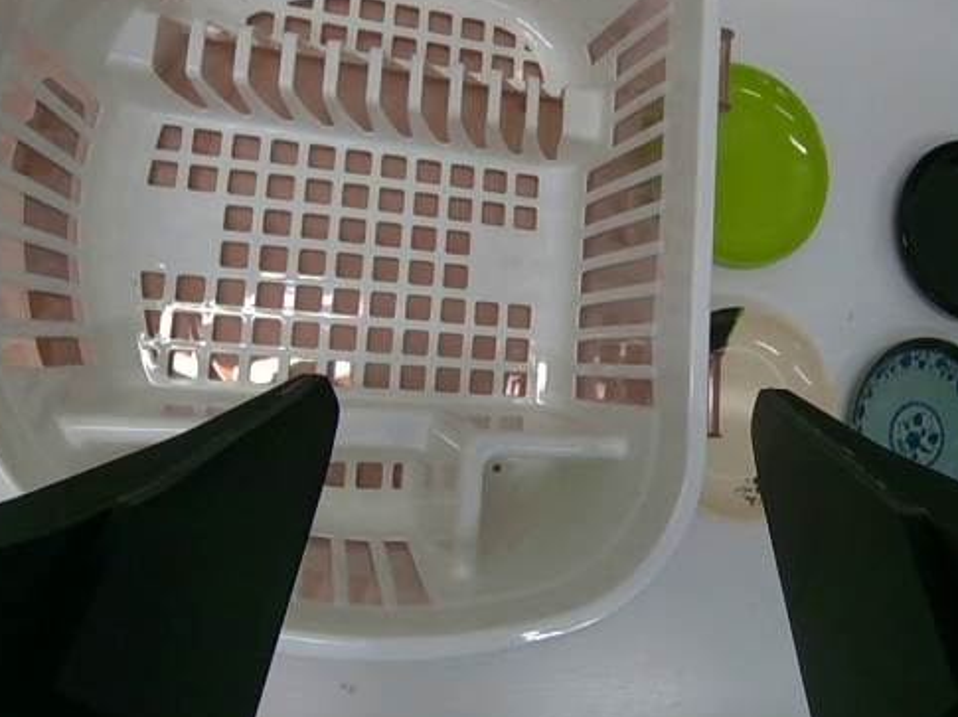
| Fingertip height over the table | 36 centimeters |
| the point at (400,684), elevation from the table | 0 centimeters |
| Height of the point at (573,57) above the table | 3 centimeters |
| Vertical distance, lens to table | 50 centimeters |
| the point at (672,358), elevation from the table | 15 centimeters |
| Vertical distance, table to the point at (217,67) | 4 centimeters |
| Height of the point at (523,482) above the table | 5 centimeters |
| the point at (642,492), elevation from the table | 15 centimeters |
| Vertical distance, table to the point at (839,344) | 0 centimeters |
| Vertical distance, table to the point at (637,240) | 11 centimeters |
